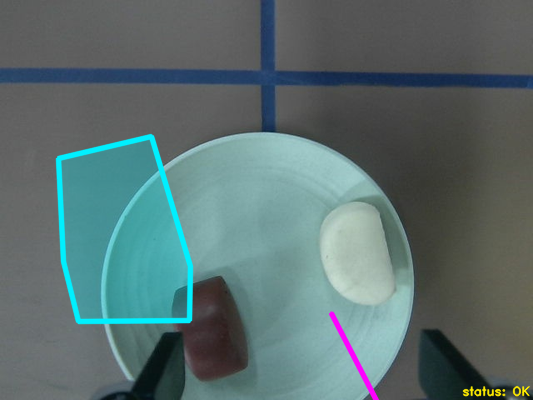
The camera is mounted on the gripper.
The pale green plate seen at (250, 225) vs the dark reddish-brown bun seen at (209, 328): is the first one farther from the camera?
Yes.
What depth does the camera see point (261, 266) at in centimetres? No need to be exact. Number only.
27
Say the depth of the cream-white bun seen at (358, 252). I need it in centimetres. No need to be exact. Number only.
24
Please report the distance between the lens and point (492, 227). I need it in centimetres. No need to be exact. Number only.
28
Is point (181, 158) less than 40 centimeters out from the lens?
Yes.
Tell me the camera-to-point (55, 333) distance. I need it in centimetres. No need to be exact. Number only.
26
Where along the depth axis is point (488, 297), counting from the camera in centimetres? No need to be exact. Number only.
29
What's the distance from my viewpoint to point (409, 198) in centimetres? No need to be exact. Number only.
28
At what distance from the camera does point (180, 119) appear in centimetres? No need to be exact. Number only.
26
